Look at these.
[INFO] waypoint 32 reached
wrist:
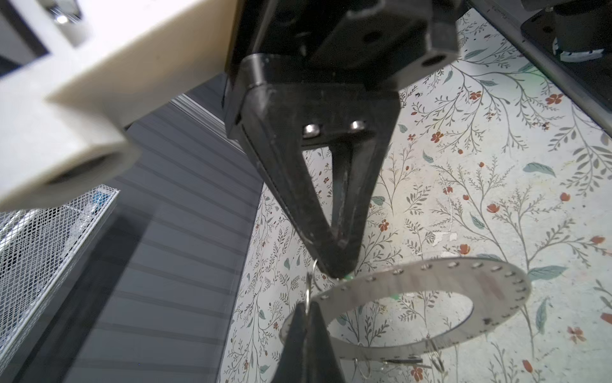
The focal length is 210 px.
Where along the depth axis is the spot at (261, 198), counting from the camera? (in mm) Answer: 769 mm
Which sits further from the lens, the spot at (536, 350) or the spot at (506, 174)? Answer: the spot at (506, 174)
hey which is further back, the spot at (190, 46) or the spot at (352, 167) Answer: the spot at (352, 167)
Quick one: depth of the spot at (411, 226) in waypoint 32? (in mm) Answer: 321 mm
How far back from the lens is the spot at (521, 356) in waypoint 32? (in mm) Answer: 194 mm
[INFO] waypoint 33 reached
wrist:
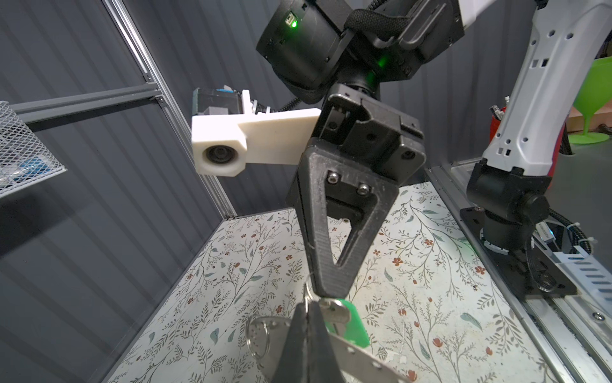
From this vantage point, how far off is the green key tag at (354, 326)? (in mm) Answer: 110 mm
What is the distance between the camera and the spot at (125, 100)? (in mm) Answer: 555 mm
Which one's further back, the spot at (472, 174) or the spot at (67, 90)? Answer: the spot at (67, 90)
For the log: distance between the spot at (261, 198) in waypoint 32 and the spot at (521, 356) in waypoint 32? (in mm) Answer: 685 mm
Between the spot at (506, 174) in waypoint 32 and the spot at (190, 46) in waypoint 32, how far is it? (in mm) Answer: 344 mm
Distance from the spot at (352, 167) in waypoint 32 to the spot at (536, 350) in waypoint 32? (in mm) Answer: 246 mm
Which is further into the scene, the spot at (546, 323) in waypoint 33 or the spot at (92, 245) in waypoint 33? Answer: the spot at (92, 245) in waypoint 33
